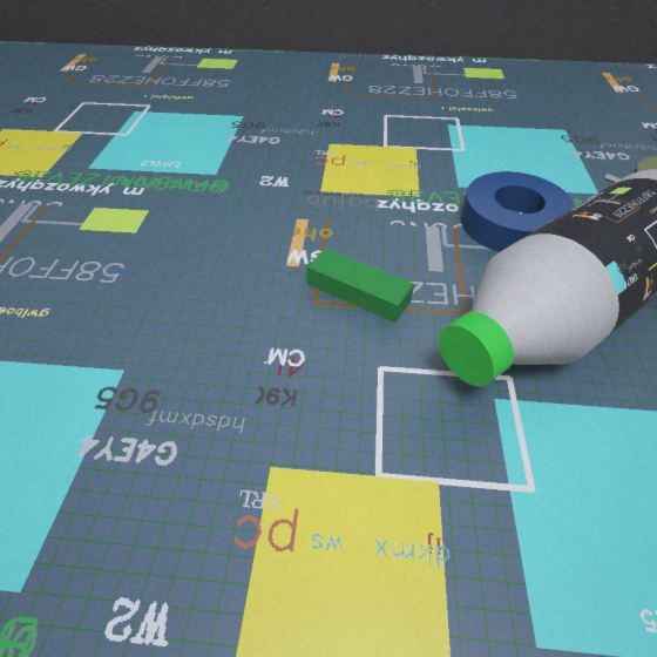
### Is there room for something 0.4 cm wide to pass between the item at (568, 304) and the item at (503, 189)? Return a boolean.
True

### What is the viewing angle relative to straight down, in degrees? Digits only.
41

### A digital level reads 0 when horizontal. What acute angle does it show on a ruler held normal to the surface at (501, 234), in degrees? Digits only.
0

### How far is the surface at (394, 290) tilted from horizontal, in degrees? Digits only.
0

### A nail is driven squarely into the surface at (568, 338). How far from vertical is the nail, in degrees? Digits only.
75

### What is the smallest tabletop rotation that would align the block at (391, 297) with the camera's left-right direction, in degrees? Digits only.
32

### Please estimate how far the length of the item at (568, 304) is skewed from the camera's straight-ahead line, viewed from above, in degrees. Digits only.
53

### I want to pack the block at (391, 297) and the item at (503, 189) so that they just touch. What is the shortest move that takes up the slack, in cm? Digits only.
7.3

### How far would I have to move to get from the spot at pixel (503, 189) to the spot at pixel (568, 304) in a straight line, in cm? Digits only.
14.6

